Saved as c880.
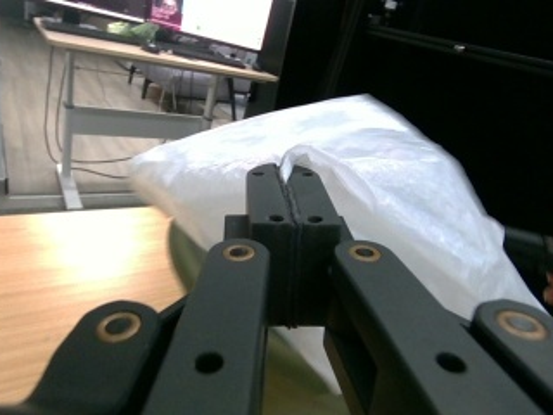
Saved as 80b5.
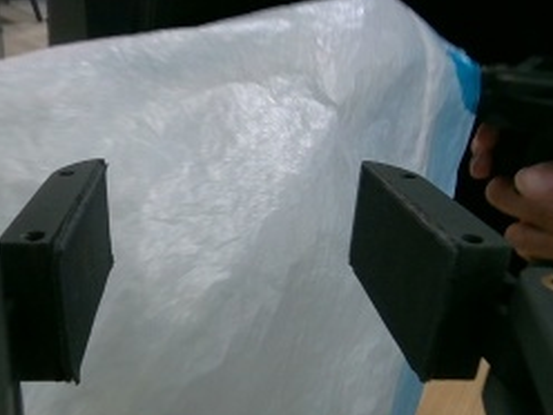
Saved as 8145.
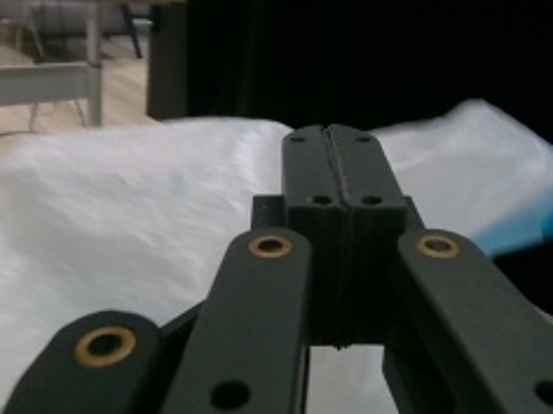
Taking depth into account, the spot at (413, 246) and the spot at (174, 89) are 2.00 m apart.
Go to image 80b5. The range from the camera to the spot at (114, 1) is 1.63 m.
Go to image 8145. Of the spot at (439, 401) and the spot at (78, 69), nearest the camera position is the spot at (439, 401).
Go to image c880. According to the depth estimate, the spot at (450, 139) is 1.31 m from the camera.
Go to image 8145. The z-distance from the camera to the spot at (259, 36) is 1.57 m.
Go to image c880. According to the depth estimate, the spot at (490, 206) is 1.20 m from the camera.
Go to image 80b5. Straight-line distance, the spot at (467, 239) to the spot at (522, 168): 0.16 m.
